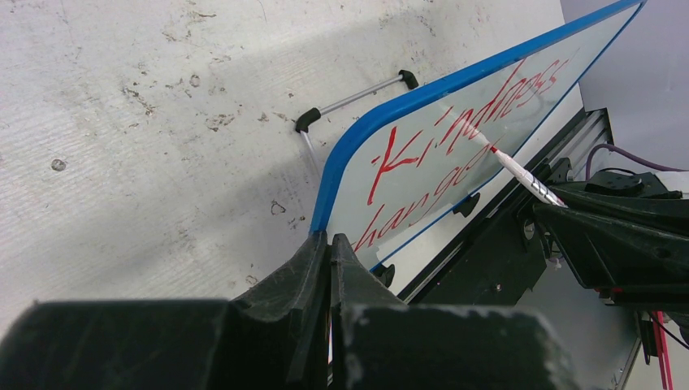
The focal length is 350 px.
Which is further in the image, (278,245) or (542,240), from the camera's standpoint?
(542,240)

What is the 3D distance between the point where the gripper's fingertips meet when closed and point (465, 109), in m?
0.085

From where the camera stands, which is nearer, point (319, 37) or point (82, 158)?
point (82, 158)

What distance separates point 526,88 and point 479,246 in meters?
0.284

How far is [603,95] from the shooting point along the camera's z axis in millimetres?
677

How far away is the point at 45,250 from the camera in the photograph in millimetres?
197

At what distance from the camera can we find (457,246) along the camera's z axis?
431 mm

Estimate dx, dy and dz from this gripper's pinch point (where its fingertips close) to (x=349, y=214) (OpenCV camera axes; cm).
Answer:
(0.8, -1.0, 0.8)

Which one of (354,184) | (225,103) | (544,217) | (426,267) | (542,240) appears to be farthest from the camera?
(542,240)

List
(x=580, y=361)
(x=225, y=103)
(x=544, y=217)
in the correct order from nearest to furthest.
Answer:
(x=225, y=103), (x=544, y=217), (x=580, y=361)

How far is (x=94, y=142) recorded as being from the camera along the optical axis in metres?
0.210

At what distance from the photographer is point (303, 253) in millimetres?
115

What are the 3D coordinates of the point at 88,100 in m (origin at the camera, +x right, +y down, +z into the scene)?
(-0.152, -0.059, 0.208)

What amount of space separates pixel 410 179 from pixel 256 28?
0.182 m

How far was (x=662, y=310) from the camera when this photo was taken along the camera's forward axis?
25.6 centimetres

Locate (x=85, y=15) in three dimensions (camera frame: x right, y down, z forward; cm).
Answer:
(-15.3, -10.9, 20.6)

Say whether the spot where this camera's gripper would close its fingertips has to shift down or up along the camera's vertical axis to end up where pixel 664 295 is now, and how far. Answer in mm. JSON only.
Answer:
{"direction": "down", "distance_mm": 53}

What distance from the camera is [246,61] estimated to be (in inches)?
10.48

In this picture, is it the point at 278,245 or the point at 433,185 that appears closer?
the point at 433,185

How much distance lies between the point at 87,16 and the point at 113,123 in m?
0.063

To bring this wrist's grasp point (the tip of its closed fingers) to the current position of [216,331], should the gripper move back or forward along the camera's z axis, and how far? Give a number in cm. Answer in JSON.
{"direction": "back", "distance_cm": 11.5}

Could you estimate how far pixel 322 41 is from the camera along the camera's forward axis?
1.012 ft

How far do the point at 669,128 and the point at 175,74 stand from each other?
809 mm

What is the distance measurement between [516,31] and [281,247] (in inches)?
18.70

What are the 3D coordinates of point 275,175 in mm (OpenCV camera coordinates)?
(-53, -19, 282)

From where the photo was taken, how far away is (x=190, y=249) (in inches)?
9.59

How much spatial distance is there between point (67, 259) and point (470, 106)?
0.237 m
